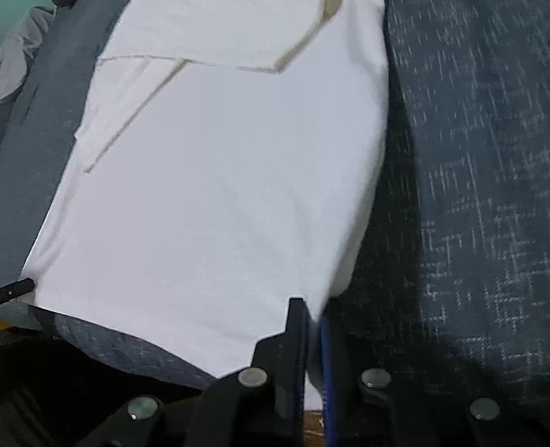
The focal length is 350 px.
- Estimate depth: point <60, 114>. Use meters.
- The depth is 0.610 m.
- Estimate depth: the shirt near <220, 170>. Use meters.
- The depth is 0.272 m.
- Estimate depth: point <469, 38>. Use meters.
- The depth is 0.167 m.
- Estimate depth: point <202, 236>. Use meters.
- The depth is 0.266 m.
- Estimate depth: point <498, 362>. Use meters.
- The depth is 0.120 m.
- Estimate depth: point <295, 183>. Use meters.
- The depth is 0.222 m.
